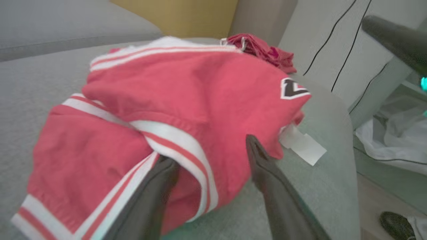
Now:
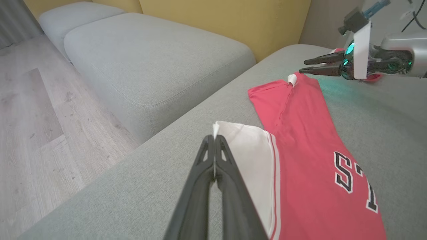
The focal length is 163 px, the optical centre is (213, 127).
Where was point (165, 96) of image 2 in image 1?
out of view
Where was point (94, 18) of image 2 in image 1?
out of view
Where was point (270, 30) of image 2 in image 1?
[185, 13]
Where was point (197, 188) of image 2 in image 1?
on the gripper
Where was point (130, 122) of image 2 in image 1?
out of view
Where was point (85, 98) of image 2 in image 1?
out of view
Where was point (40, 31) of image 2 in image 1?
out of view
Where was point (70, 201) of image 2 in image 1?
out of view
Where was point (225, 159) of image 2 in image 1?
moved
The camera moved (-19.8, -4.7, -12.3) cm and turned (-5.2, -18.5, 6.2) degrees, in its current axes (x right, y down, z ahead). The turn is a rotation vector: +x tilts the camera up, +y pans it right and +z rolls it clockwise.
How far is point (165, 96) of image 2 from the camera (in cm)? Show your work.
In image 1: out of view, so can't triangulate
Depth ~ 48.1 cm
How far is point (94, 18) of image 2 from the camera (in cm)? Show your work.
In image 1: out of view, so can't triangulate
Depth ~ 105.2 cm
